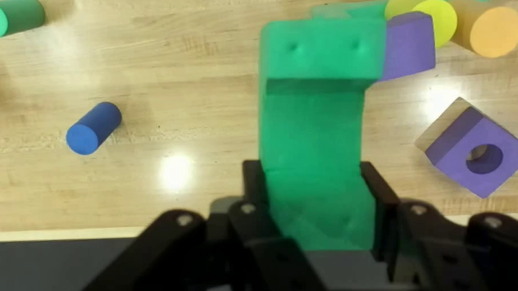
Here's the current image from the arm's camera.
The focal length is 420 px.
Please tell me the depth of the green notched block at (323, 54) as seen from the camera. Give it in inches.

5.3 in.

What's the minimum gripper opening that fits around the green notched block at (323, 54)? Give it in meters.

0.037 m.

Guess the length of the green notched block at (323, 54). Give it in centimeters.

7.7 cm.

